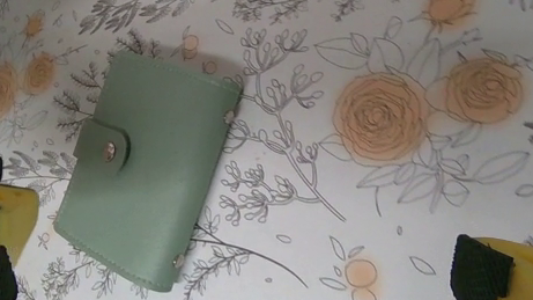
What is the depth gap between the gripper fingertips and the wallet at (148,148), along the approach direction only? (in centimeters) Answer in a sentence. The remaining forward travel before the fingers are even with the wallet at (148,148) is 11.8 cm.
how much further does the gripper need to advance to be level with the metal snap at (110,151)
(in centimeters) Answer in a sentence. The gripper's remaining advance to be level with the metal snap at (110,151) is 12.3 cm.
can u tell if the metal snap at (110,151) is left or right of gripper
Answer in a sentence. Aligning the TCP with the metal snap at (110,151) requires a shift to the left.
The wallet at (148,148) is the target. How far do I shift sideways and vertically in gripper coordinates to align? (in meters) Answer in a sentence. To line the gripper up with the wallet at (148,148) in its own frame, it should move 0.039 m left and 0.047 m down.
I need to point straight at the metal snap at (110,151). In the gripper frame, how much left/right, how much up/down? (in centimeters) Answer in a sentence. The sideways and vertical offset from the gripper's axis to the metal snap at (110,151) is 5.9 cm left and 5.2 cm down.
